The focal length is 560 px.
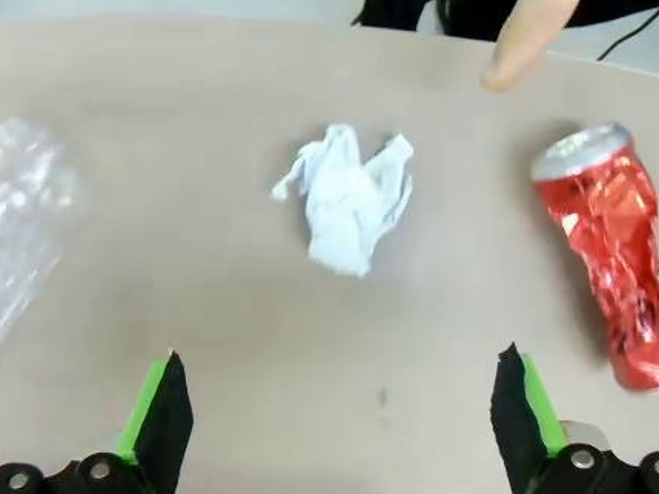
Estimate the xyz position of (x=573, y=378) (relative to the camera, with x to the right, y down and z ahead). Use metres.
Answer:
(0.131, 0.071, 0.275)

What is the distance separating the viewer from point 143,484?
0.320 feet

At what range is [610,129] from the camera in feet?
0.739

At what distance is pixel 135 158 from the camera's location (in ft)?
0.776

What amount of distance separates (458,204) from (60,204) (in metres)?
0.185

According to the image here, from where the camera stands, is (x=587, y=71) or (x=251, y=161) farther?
(x=587, y=71)

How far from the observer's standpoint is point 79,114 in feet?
0.759

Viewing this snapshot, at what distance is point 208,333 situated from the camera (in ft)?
0.809

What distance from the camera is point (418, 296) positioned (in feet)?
0.849

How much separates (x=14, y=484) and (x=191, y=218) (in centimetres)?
16.4

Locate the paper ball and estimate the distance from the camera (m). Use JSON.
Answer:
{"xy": [344, 203], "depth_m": 0.229}

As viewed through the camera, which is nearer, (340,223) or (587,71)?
(340,223)

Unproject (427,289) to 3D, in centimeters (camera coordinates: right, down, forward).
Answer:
(4.6, 2.0, 25.9)

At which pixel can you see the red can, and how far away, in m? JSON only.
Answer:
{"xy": [616, 261], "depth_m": 0.232}

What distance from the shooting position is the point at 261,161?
0.245 metres

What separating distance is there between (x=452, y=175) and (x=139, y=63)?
6.08 inches

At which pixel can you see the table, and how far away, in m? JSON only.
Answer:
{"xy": [194, 62], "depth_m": 0.237}

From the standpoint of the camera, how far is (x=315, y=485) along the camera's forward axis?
25.9 centimetres

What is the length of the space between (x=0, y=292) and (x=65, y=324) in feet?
0.119
